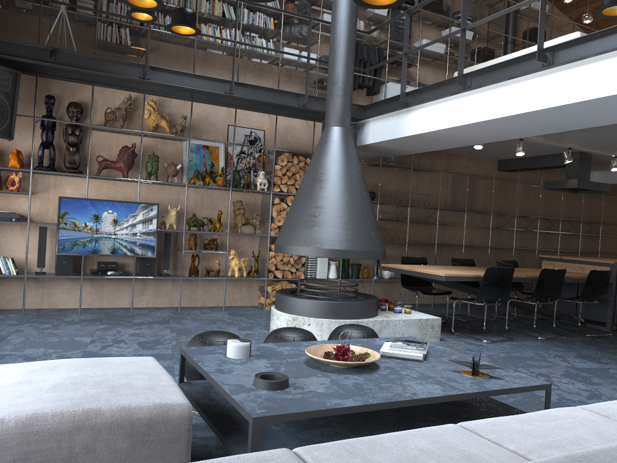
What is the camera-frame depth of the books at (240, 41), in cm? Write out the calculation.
Edges: (238, 30), (239, 53)
Actual size parallel to the image plane ≈ 29.0 cm
Size in the image = √((239 - 238)² + (53 - 30)²) = 23 px
Focal length ≈ 530 px
Distance = focal length · actual size / size in the image = 530 · 29.0 / 23 = 668.3 cm
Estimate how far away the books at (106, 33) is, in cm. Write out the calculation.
Edges: (107, 23), (106, 41)
Actual size parallel to the image plane ≈ 20.1 cm
Size in the image = √((107 - 106)² + (41 - 23)²) = 18 px
Distance = focal length · actual size / size in the image = 530 · 20.1 / 18 = 591.8 cm
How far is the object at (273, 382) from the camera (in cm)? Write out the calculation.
Edges: (253, 382), (289, 382)
Actual size parallel to the image plane ≈ 15.9 cm
Size in the image = 289 - 253 = 36 px
Distance = focal length · actual size / size in the image = 530 · 15.9 / 36 = 234.1 cm
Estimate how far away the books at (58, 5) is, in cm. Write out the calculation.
Edges: (49, 2), (67, 2)
Actual size parallel to the image plane ≈ 20.5 cm
Size in the image = 67 - 49 = 18 px
Distance = focal length · actual size / size in the image = 530 · 20.5 / 18 = 603.6 cm
